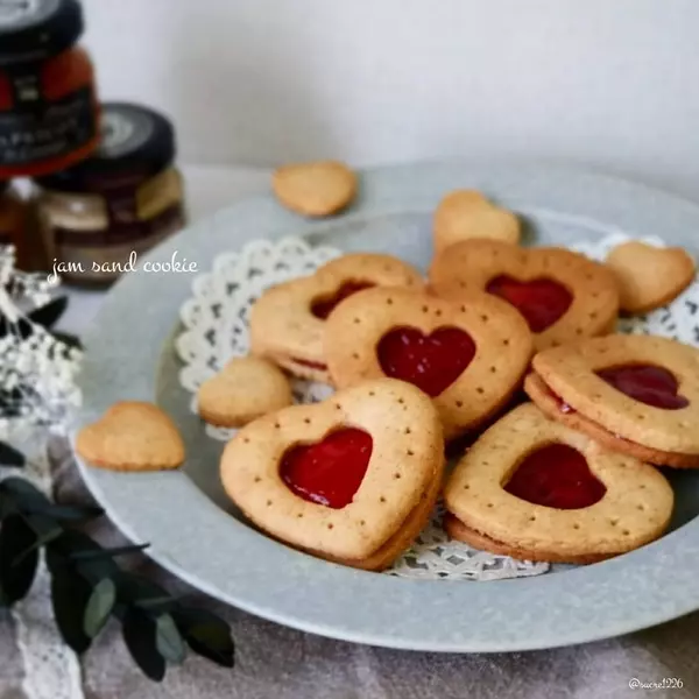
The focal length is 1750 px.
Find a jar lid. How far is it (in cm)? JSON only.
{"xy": [121, 152], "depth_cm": 54.2}
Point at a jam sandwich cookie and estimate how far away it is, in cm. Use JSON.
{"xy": [552, 494], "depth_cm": 43.6}
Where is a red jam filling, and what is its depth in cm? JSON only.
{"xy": [556, 479], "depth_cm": 44.0}
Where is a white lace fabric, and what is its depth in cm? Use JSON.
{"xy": [302, 259], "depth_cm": 52.5}
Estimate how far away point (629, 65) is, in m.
0.551
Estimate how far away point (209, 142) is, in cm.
62.3
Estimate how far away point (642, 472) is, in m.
0.436
